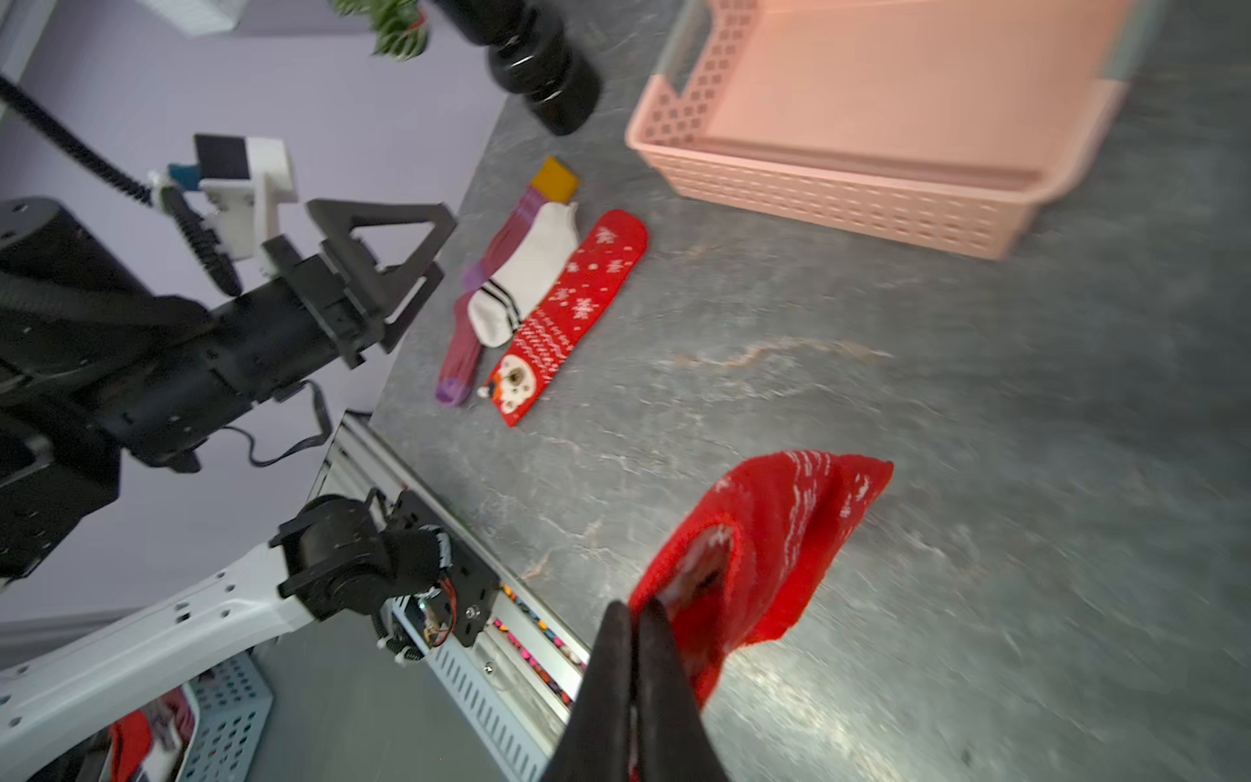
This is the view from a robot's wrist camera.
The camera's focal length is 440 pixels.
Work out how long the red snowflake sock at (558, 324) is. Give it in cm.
about 23.8 cm
